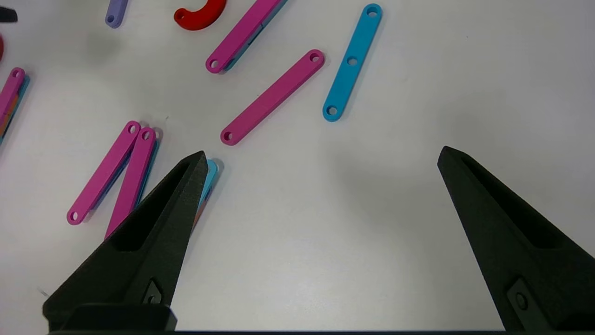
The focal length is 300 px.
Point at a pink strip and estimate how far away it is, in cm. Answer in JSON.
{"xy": [310, 62], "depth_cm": 28.6}
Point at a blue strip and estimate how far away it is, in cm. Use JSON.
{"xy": [366, 28], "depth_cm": 27.9}
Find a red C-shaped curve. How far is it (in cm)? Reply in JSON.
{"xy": [197, 20], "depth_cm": 32.7}
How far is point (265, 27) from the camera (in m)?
0.314
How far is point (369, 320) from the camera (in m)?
0.244
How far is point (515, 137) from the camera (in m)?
0.242
